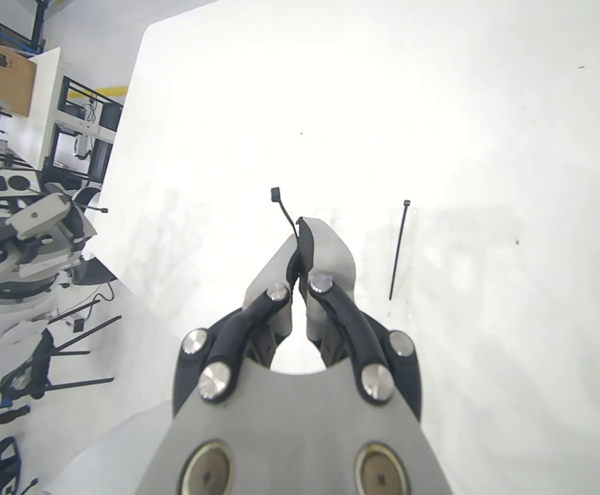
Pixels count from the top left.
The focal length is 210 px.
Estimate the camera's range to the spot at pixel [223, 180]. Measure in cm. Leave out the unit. 33.7
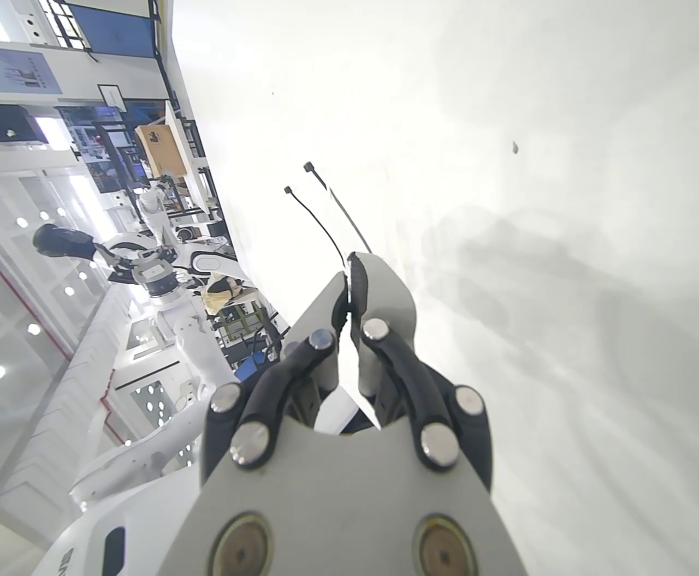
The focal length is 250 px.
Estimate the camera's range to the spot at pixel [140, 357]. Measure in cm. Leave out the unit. 426.0
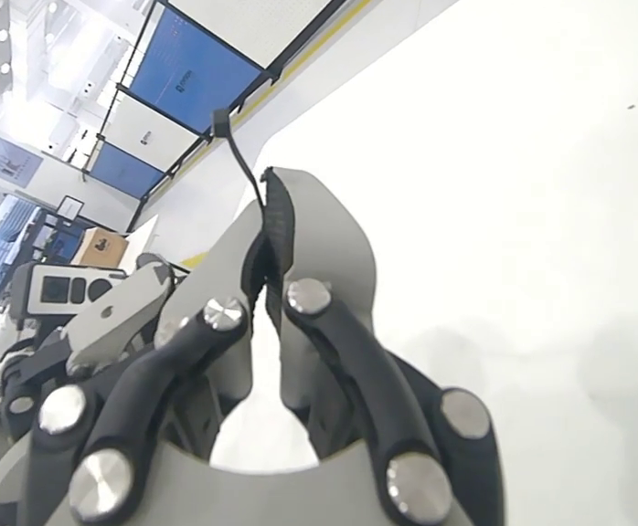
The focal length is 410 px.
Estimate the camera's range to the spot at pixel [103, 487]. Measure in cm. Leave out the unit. 6.0
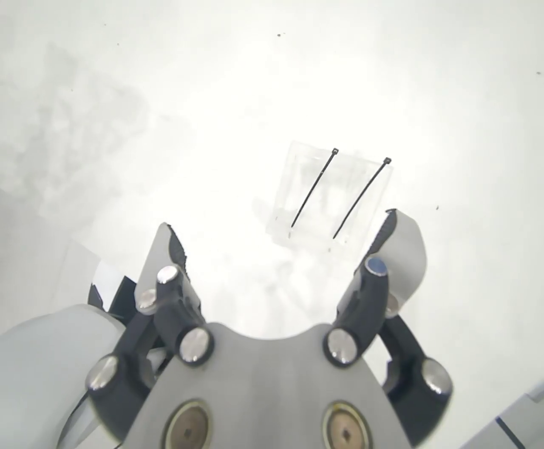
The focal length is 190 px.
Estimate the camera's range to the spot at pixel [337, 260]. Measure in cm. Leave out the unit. 22.6
